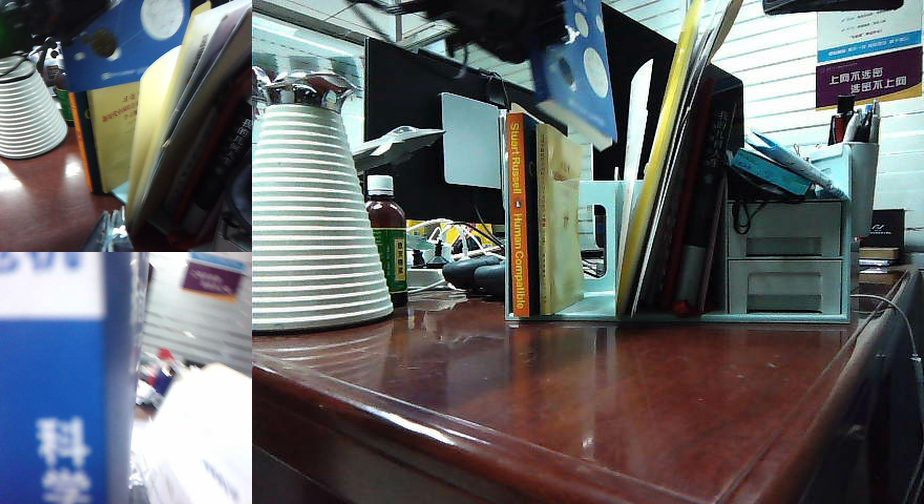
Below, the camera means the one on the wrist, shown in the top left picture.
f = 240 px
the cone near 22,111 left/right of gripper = left
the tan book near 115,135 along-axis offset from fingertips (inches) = 10.1
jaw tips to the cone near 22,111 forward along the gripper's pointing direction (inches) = 14.3
